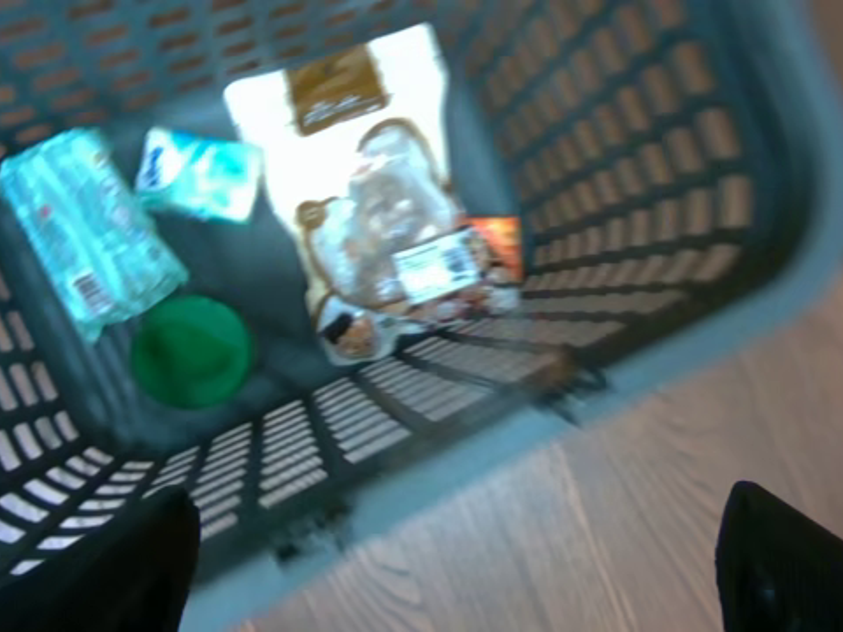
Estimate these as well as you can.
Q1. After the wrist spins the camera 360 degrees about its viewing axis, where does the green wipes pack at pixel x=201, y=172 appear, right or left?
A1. left

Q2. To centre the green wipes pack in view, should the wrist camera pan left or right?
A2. left

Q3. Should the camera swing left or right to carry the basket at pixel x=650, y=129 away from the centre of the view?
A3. left

